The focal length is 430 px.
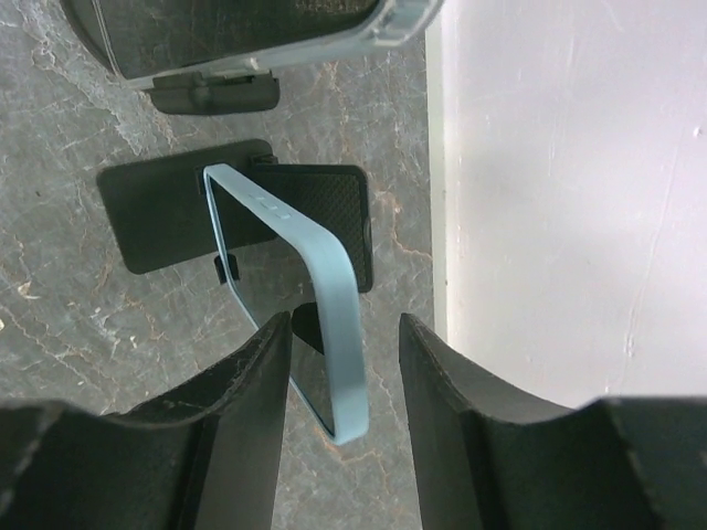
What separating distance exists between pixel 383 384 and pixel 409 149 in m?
0.249

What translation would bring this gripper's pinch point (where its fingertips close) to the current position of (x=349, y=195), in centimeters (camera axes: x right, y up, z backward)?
(0.1, 5.4, -5.7)

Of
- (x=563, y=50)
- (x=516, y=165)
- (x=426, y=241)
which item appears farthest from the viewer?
(x=426, y=241)

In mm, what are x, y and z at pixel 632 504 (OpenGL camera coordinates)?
(22, -19, -33)

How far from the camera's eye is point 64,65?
234mm

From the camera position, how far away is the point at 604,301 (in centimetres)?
35.0

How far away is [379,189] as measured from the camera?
385 mm

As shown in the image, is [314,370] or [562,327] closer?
[314,370]

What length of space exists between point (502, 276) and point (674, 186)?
174 mm

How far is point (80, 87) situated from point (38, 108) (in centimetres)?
2.4

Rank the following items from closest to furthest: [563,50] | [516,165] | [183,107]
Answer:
[183,107] → [563,50] → [516,165]

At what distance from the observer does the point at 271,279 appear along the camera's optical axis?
6.75 inches

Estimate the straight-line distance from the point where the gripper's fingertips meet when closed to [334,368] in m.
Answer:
0.023

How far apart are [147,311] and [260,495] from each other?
0.780 ft

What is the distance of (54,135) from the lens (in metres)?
0.240

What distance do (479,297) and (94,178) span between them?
369mm

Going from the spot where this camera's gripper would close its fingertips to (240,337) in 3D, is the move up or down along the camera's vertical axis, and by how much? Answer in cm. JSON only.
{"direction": "down", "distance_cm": 3.7}

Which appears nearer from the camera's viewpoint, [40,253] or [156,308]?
[40,253]

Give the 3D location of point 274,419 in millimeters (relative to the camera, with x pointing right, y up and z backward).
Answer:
(-20, -40, -113)

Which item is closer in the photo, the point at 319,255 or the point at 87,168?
the point at 319,255

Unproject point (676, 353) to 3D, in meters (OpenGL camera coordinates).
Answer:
(0.240, -0.065, -0.316)

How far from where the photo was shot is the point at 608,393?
37.6 cm

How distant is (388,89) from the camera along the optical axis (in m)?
0.358

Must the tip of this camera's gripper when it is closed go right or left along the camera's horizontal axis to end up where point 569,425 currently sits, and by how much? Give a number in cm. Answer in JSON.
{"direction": "right", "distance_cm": 2.2}

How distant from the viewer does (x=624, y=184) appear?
307 mm

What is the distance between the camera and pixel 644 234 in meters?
0.307
